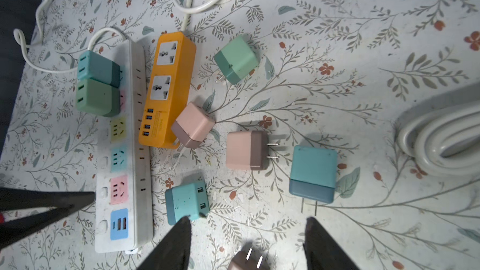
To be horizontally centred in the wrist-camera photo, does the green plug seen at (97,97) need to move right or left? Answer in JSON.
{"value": "right"}

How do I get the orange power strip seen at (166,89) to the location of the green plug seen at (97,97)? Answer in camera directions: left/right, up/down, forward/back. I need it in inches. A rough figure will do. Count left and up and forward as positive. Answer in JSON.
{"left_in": 4, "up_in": 0, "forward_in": 0}

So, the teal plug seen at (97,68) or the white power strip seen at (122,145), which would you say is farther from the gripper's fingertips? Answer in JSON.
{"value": "teal plug"}

